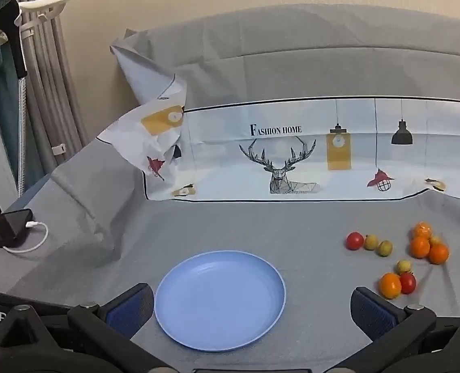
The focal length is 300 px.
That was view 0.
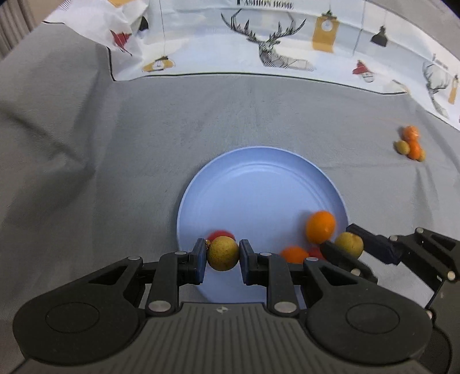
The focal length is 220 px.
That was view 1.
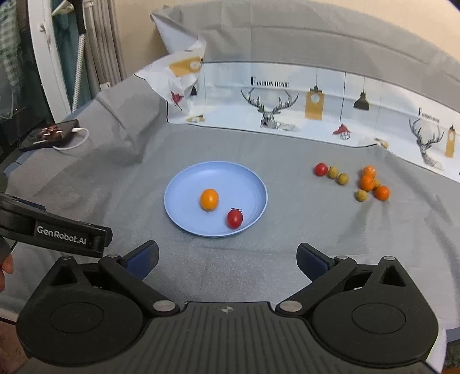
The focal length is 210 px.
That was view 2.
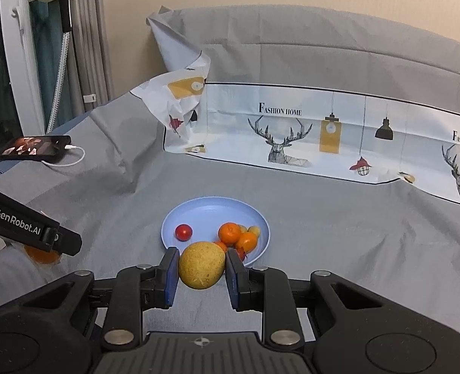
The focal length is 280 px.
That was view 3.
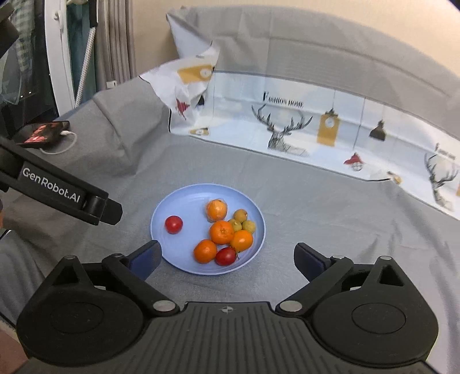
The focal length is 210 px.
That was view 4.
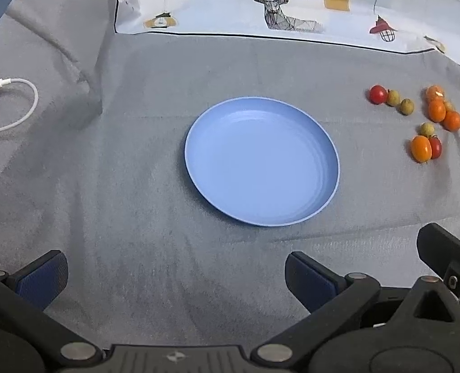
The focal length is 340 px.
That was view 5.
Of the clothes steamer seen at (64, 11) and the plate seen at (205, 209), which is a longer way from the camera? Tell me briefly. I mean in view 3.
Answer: The clothes steamer is the more distant one.
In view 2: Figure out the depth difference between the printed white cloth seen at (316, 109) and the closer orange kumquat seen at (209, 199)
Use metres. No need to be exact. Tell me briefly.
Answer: By about 0.25 meters.
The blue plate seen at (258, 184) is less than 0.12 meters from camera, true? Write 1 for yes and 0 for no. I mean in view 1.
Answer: 0
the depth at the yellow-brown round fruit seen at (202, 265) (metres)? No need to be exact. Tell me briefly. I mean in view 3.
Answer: Around 0.12 meters.
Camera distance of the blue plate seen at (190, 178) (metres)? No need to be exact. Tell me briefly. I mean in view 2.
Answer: About 0.45 meters.
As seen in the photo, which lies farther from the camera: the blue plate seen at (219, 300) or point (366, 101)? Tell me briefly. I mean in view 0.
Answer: Point (366, 101) lies farther out.
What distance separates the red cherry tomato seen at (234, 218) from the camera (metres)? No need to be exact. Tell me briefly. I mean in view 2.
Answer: Close to 0.36 meters.
